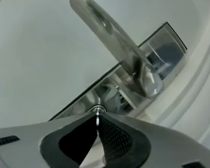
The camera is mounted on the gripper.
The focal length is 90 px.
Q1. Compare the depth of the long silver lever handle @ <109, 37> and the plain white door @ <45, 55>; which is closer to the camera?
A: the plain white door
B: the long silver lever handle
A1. B

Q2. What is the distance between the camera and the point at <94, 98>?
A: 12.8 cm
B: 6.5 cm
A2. A

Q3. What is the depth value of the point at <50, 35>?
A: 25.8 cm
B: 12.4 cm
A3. B

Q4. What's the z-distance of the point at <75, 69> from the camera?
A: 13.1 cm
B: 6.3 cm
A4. A

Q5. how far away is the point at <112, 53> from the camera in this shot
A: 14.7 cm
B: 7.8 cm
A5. B

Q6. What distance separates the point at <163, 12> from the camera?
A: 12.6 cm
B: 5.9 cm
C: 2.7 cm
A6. A

